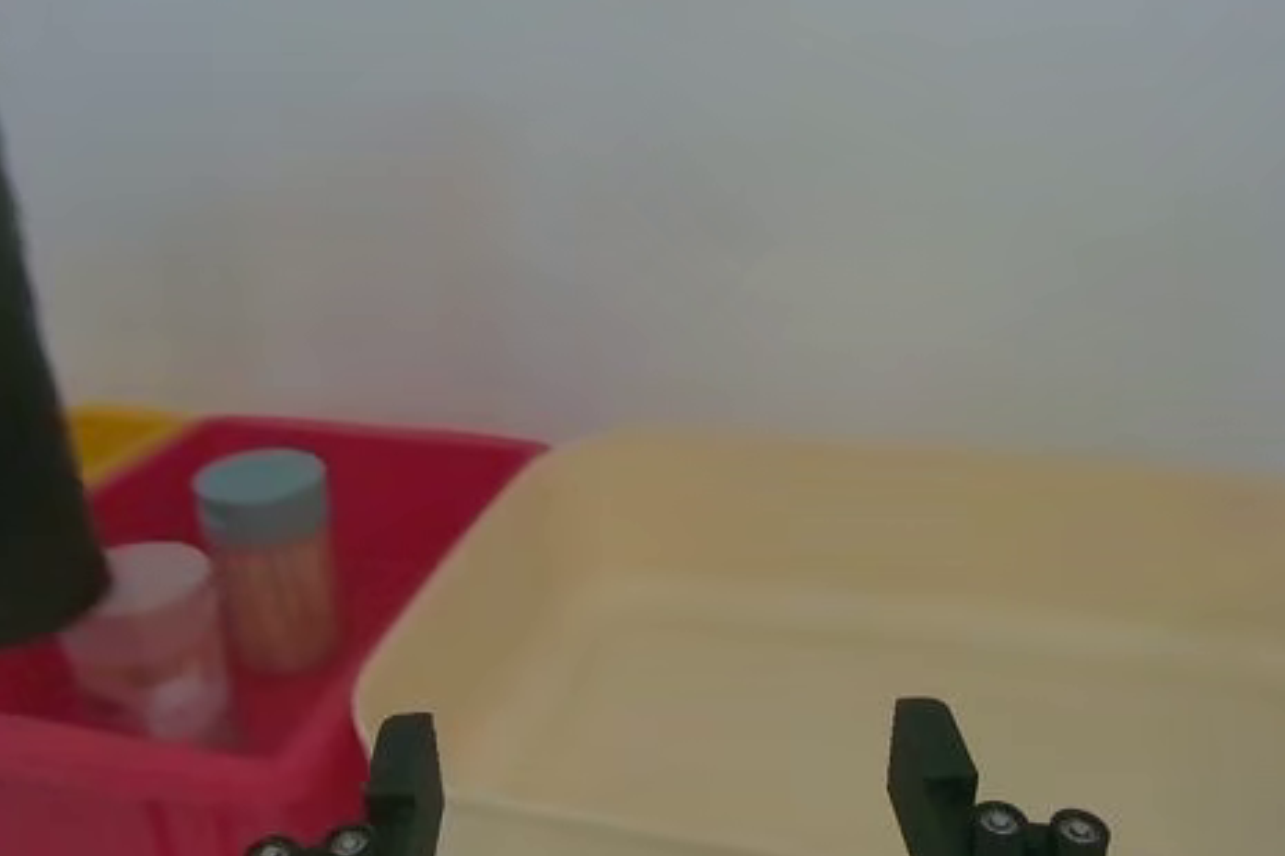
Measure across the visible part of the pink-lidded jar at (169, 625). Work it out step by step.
Real size ≈ 5.8 cm
Endpoints: (124, 711), (205, 557)
Size in the image = √((205 − 124)² + (711 − 557)²) = 174 px
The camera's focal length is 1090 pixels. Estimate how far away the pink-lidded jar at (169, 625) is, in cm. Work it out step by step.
Depth = focal length × real size / size in the image = 1090 × 5.8 / 174 = 36.3 cm
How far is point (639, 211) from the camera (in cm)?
49.9
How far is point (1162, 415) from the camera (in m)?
0.474
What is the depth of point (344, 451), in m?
0.504
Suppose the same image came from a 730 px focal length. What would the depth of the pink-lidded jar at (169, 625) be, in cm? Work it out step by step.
Depth = focal length × real size / size in the image = 730 × 5.8 / 174 = 24.3 cm
